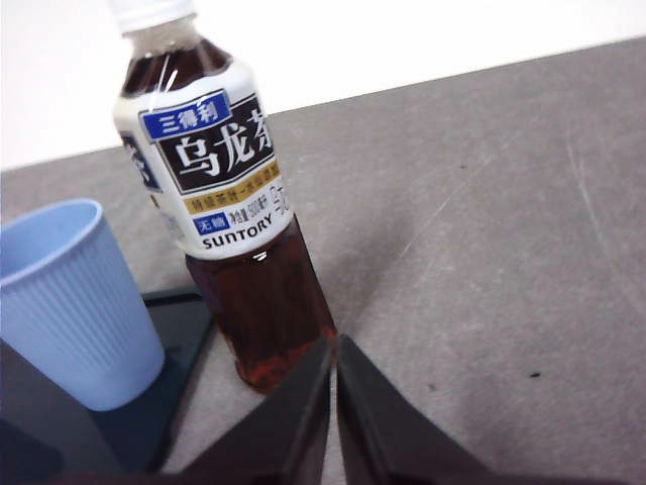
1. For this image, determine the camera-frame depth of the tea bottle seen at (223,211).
0.193m
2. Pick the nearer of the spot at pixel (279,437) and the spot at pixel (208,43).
the spot at pixel (279,437)
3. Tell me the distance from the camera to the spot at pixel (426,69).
0.662m
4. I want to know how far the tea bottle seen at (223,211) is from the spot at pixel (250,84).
0.053m
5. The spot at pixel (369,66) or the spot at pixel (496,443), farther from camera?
the spot at pixel (369,66)
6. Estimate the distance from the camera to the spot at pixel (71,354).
0.246m
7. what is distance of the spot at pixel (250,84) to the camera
0.185m
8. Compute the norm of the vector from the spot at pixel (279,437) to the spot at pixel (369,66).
0.658m
